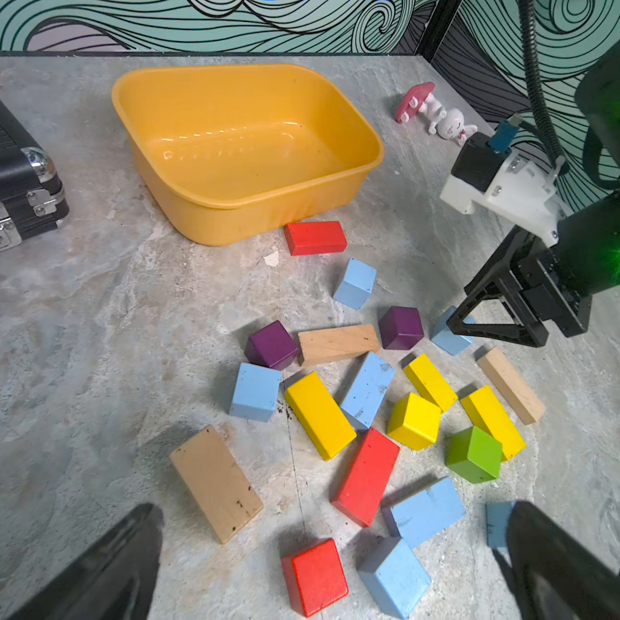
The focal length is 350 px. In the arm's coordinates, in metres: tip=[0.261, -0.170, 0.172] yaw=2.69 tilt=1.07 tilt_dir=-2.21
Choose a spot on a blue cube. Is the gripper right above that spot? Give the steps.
Blue cube: pixel (397, 579)
Going straight down, the gripper lands at: (255, 537)
Error right in the image ≈ 0.087 m
Error up in the image ≈ -0.022 m
Image right, in the arm's axes = (cos(yaw), sin(yaw)) = (cos(2.69), sin(2.69)) = (-0.900, 0.436)
Image up, in the arm's axes = (-sin(yaw), cos(yaw)) = (-0.436, -0.900)
Move = error right × image right + error up × image up = 0.087 × (-0.900, 0.436) + (-0.022) × (-0.436, -0.900) = (-0.069, 0.058) m
New position = tip + move = (0.261, -0.170) + (-0.069, 0.058) = (0.192, -0.112) m
Distance to move = √((-0.069)² + 0.058²) = 0.090 m
Lined up (within 0.02 m)? 0.090 ≥ 0.02, so no
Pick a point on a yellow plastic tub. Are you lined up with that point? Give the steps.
Yellow plastic tub: pixel (255, 147)
Going straight down, the gripper lands at: (255, 537)
Error right in the image ≈ -0.043 m
Error up in the image ≈ 0.367 m
Image right, in the arm's axes = (cos(yaw), sin(yaw)) = (cos(2.69), sin(2.69)) = (-0.900, 0.436)
Image up, in the arm's axes = (-sin(yaw), cos(yaw)) = (-0.436, -0.900)
Move = error right × image right + error up × image up = -0.043 × (-0.900, 0.436) + 0.367 × (-0.436, -0.900) = (-0.121, -0.349) m
New position = tip + move = (0.261, -0.170) + (-0.121, -0.349) = (0.140, -0.519) m
Distance to move = √((-0.121)² + (-0.349)²) = 0.369 m
Lined up (within 0.02 m)? 0.369 ≥ 0.02, so no
